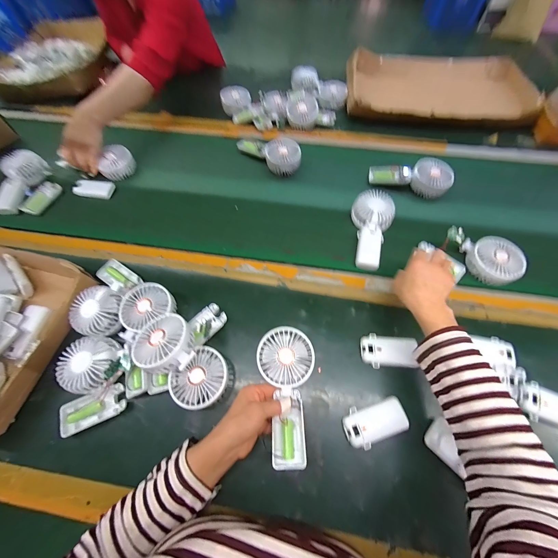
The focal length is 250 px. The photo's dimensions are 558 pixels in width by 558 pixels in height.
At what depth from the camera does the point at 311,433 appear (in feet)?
1.226

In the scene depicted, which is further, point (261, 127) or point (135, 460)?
point (261, 127)

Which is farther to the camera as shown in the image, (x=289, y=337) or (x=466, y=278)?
(x=466, y=278)

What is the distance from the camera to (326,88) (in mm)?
776

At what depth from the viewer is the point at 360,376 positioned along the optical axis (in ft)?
1.336

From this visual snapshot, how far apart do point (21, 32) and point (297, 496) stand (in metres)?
2.566

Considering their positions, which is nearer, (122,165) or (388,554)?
(388,554)

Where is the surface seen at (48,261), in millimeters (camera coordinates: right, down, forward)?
(-428, -33, 456)

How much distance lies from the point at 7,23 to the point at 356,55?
6.461 feet

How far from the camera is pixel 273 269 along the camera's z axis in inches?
19.63

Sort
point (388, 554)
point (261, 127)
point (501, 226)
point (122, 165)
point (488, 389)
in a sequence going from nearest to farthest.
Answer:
1. point (488, 389)
2. point (388, 554)
3. point (501, 226)
4. point (122, 165)
5. point (261, 127)

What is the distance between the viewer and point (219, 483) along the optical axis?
0.329 m

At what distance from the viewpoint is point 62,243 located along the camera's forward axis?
57.1 cm

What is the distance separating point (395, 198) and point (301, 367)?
1.534 ft

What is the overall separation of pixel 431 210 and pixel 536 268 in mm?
235

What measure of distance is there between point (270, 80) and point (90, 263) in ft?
3.032

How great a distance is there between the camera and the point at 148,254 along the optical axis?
54.7 cm

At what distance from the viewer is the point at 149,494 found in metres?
0.300

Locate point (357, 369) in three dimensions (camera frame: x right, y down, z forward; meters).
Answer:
(0.132, 0.151, 0.412)

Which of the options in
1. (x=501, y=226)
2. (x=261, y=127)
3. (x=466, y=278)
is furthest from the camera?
(x=261, y=127)

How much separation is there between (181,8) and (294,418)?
1210mm

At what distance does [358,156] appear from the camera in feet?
2.082

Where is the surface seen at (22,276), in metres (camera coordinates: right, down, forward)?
(-0.520, -0.005, 0.498)
